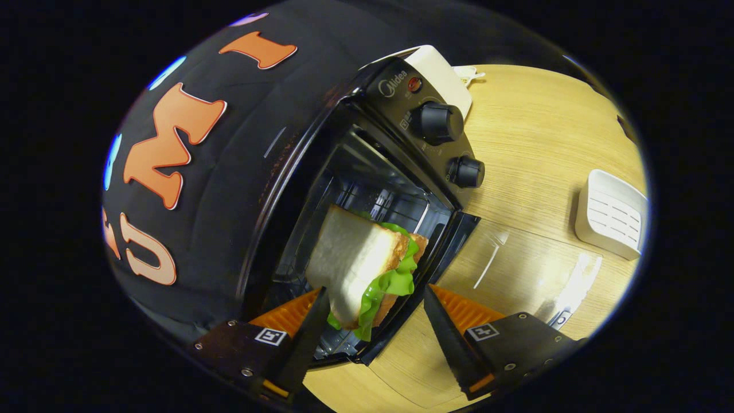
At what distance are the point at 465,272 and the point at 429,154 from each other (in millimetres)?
146

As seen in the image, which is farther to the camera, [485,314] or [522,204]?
[522,204]

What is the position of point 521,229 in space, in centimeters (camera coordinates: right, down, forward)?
(15.3, 1.8, 14.7)

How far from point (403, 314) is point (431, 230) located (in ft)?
0.340

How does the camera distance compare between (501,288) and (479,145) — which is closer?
(501,288)

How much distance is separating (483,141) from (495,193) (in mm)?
97

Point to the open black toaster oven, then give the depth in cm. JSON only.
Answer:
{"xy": [395, 143], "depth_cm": 9.3}

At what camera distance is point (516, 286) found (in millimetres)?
127

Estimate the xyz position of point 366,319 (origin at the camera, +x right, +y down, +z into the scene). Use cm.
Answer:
(-0.4, 8.9, 11.9)

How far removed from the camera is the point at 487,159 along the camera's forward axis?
0.202m

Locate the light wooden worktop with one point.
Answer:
(539, 132)

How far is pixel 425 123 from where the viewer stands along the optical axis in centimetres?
9.0

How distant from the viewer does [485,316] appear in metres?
0.080

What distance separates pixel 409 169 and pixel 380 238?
0.189 feet

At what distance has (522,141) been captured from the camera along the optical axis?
168mm

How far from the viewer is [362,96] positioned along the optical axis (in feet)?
0.209

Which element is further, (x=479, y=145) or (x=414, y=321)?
(x=479, y=145)

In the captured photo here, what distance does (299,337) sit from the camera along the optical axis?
0.072m

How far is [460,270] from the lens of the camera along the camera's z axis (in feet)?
0.585
